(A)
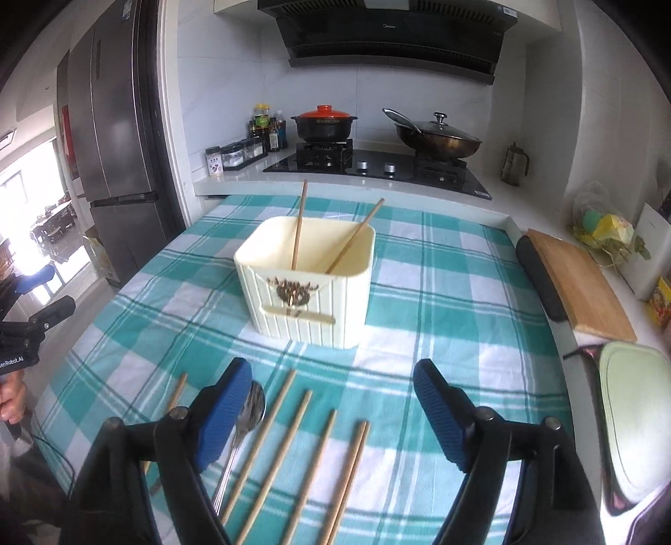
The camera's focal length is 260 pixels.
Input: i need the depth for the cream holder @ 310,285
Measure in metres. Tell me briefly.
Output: It's 0.275 m away.
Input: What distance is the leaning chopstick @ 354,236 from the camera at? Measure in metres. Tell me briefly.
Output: Maybe 0.347 m.
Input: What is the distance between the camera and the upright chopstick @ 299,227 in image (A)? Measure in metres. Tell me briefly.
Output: Around 0.362 m.
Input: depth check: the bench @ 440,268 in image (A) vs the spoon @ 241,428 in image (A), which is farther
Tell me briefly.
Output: The bench sits farther back.
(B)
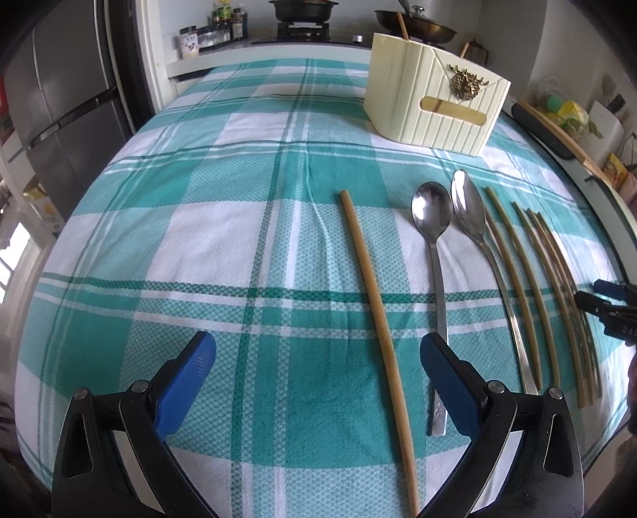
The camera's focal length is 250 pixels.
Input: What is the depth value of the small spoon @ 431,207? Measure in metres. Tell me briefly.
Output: It's 0.170 m away.
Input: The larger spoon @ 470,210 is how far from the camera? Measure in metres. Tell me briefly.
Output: I'd estimate 0.173 m.
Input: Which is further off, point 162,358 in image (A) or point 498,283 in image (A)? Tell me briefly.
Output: Probably point 498,283 in image (A).
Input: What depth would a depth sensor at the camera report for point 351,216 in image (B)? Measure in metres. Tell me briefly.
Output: I'd estimate 0.175 m.
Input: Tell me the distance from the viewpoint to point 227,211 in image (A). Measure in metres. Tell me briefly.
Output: Somewhere near 0.690 m.
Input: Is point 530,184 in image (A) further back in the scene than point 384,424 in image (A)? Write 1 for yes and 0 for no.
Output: 1
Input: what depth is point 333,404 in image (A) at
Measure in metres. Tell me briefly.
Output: About 0.282 m.
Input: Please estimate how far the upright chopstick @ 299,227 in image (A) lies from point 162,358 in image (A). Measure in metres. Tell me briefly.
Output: It's about 0.287 m.
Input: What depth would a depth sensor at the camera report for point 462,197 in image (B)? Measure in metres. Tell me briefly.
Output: Roughly 0.176 m from the viewpoint.
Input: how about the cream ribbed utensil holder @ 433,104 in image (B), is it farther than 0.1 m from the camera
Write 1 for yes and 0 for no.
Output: 1
